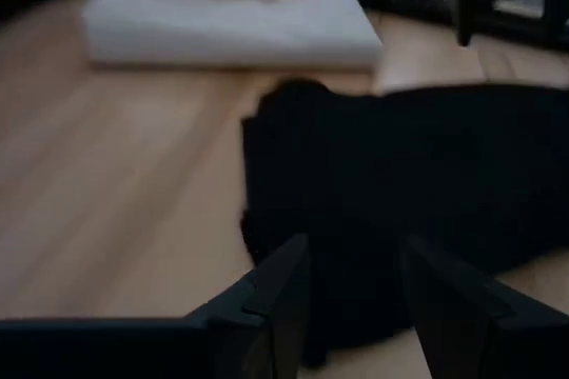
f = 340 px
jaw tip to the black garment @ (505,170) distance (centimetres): 22.7
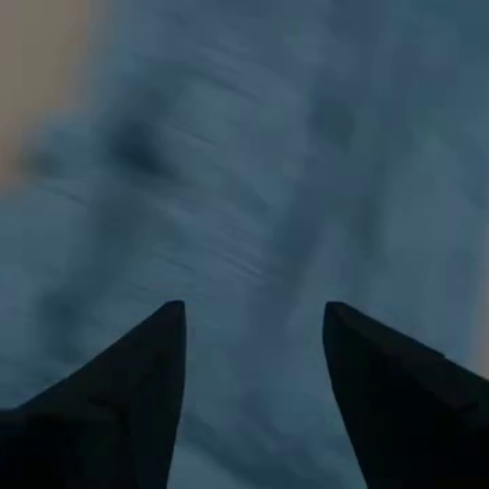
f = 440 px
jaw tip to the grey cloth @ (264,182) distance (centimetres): 6.7
